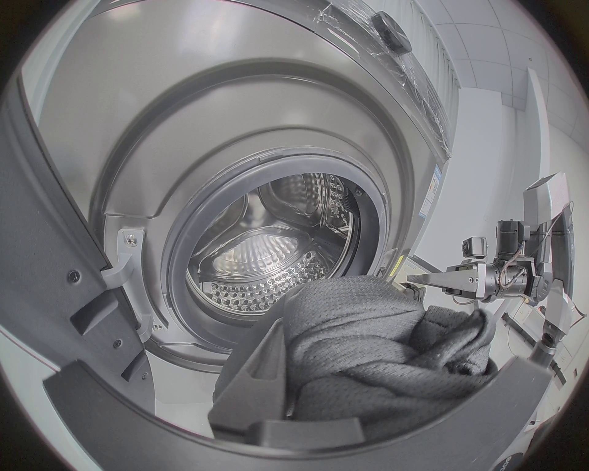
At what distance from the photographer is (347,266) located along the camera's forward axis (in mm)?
328

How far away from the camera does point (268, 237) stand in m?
0.502

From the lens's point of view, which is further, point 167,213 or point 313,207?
point 313,207

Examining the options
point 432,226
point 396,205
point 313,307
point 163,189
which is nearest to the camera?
point 313,307

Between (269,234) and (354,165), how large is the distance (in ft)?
1.220

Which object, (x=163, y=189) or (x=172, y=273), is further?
(x=172, y=273)

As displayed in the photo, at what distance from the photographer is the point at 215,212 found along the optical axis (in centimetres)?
12.0

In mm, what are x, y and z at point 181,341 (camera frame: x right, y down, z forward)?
(-152, 144, 163)

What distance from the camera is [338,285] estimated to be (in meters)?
0.082

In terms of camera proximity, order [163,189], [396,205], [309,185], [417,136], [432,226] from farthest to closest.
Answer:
[432,226] → [309,185] → [396,205] → [417,136] → [163,189]

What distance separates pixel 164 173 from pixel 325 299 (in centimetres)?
13.6

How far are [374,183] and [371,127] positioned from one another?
0.070 metres

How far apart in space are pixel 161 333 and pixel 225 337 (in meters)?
0.091

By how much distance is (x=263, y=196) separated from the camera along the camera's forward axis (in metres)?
0.424

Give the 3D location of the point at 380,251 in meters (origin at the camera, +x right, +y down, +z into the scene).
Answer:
(0.156, 0.030, 0.267)

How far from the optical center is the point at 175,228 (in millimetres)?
111

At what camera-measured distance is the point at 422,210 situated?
28.8 cm

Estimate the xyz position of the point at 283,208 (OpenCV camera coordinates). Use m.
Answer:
(-0.031, -0.078, 0.469)

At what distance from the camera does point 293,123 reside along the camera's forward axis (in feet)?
0.393

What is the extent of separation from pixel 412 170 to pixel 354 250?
18.4 cm

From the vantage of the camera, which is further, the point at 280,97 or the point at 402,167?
the point at 402,167

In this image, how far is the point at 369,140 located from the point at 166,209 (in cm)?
21.5

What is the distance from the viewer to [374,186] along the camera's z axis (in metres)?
0.191
